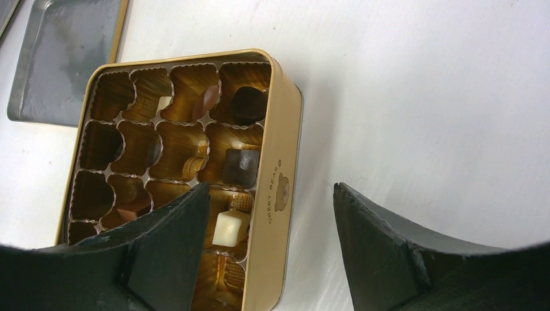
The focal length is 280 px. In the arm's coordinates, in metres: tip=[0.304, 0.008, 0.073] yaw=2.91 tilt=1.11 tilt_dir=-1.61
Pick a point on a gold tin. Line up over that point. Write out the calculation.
Gold tin: at (148, 152)
Where the gripper would land: (307, 194)
Offset right in the picture ≈ -0.132 m
Offset up in the picture ≈ 0.038 m
Picture right, in the arm's axes = (cos(yaw), sin(yaw)) = (cos(2.91), sin(2.91)) = (-0.973, 0.230)
Picture up, in the arm's axes = (-sin(yaw), cos(yaw)) = (-0.230, -0.973)
Move = offset right × picture right + offset up × picture up = -0.132 × (-0.973, 0.230) + 0.038 × (-0.230, -0.973) = (0.120, -0.067) m
Target = tip + move = (0.304, 0.008) + (0.120, -0.067) = (0.424, -0.059) m
Length of the move = √(0.120² + (-0.067)²) = 0.137 m
Lined up to begin with (within 0.02 m)? 0.137 ≥ 0.02, so no
